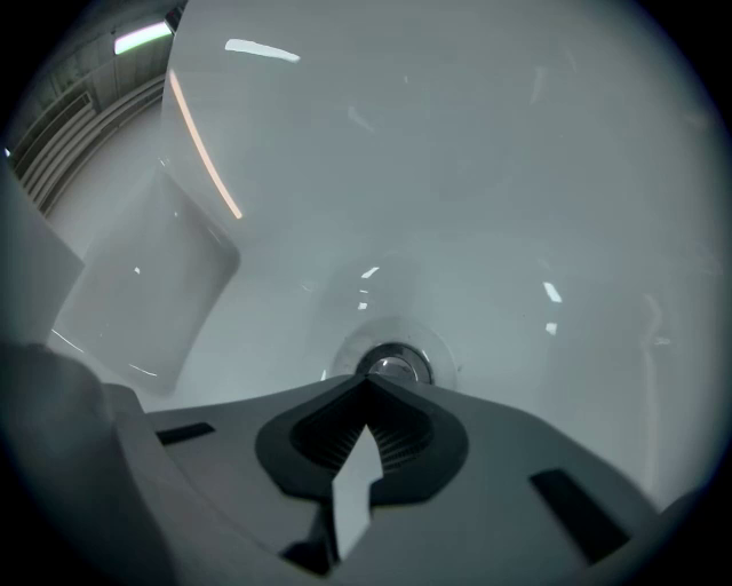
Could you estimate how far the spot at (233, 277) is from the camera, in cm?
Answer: Approximately 42.9 cm.
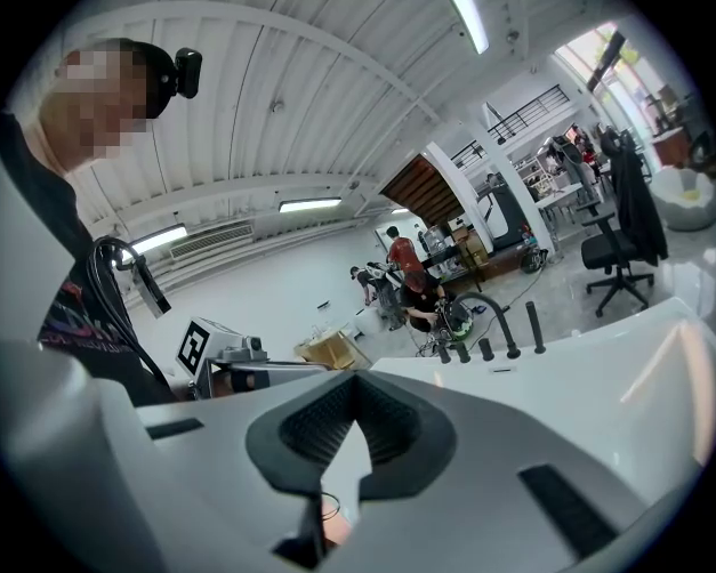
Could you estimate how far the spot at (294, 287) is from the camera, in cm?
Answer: Approximately 314.0 cm.
